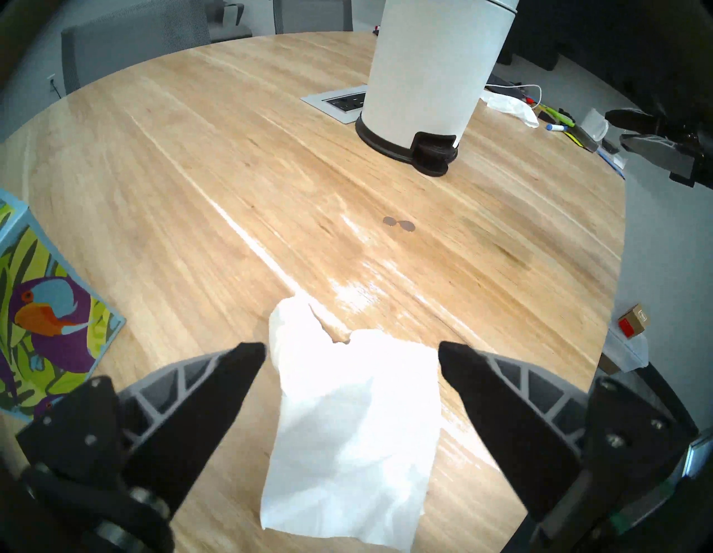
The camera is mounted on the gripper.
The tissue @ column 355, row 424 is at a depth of 187 millimetres.
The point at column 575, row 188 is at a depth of 499 millimetres.
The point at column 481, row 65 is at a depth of 303 millimetres.
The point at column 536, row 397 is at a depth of 69 millimetres.
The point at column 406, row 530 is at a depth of 150 millimetres.
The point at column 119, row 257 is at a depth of 227 millimetres.
